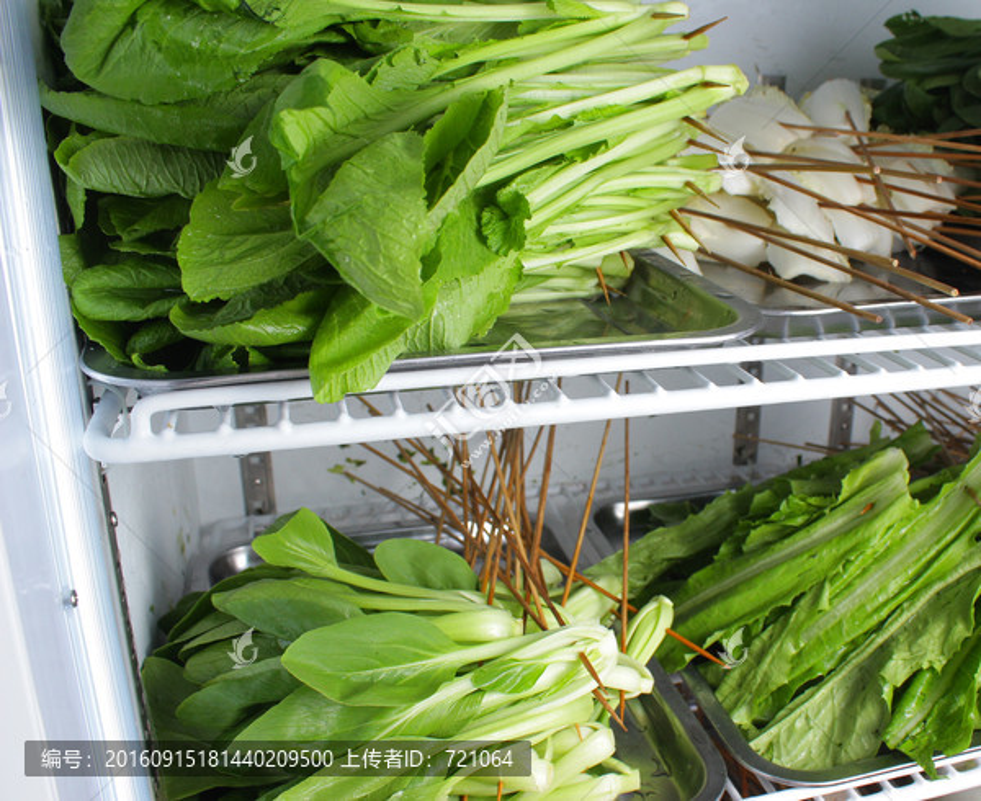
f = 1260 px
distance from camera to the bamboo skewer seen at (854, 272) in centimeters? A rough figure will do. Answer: 79
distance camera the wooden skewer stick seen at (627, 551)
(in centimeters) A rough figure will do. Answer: 81
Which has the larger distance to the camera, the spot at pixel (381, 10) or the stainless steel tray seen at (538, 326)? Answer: stainless steel tray seen at (538, 326)
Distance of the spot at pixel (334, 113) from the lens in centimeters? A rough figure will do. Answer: 57
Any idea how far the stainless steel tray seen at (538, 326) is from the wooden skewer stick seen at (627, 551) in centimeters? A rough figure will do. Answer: 17
